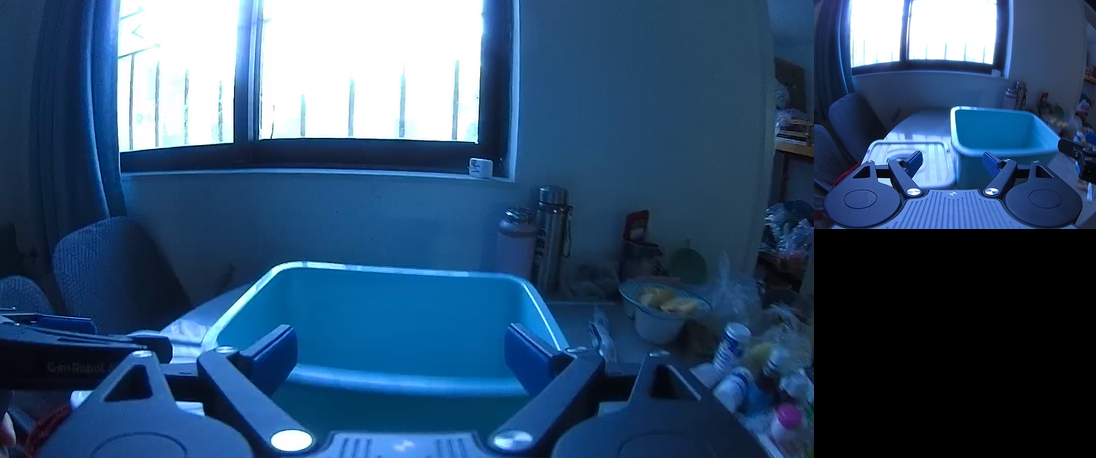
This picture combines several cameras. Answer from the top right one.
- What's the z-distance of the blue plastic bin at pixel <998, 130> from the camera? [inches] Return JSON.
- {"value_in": 18}
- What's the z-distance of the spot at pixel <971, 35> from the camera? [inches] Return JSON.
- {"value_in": 32}
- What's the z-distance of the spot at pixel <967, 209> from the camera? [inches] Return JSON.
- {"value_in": 2}
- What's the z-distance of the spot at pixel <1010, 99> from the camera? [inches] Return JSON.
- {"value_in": 29}
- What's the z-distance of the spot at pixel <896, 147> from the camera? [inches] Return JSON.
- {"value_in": 18}
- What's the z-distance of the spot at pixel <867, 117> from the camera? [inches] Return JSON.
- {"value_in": 32}
